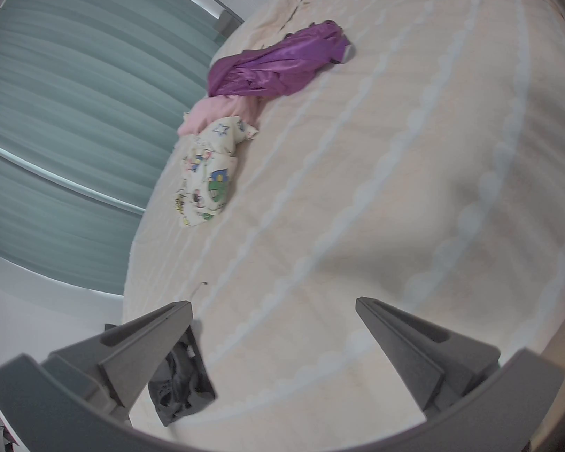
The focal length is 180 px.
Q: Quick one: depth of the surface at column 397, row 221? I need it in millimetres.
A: 121 millimetres from the camera.
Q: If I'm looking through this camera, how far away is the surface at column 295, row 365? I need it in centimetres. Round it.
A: The camera is 14 centimetres from the surface at column 295, row 365.
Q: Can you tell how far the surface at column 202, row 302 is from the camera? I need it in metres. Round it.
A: Looks like 0.26 metres.
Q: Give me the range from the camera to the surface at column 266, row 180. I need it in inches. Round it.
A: I'd say 9 inches.
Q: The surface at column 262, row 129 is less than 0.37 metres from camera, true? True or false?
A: True.
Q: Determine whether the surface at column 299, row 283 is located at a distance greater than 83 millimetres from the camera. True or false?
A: True.
